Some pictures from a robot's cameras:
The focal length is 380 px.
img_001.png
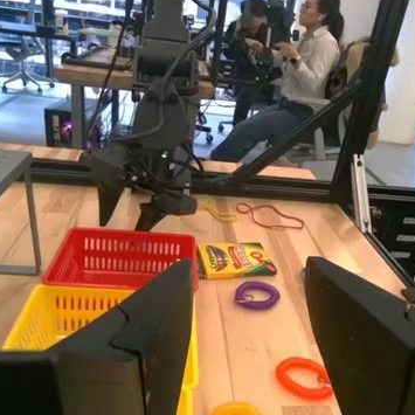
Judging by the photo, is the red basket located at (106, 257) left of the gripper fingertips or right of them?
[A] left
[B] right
A
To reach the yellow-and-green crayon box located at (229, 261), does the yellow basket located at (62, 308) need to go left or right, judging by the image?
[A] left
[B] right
B
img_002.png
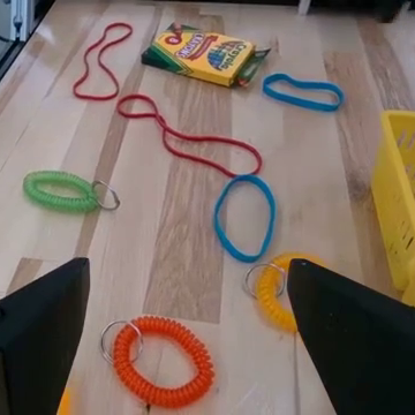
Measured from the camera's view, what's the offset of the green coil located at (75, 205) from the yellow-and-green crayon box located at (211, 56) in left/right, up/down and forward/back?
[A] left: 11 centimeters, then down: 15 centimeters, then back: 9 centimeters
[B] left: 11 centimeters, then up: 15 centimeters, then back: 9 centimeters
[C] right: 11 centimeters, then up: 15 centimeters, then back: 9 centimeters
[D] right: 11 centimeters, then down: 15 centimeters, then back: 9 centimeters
A
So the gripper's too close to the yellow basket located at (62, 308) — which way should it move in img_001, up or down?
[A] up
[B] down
A
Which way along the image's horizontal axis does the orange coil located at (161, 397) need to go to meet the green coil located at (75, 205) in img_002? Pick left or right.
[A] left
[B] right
A
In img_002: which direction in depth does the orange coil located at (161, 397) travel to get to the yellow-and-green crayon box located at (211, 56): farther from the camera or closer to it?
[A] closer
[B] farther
B
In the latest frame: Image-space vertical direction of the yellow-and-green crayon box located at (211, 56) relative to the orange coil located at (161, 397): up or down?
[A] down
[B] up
B
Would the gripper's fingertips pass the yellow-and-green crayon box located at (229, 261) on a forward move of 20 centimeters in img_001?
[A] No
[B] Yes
A
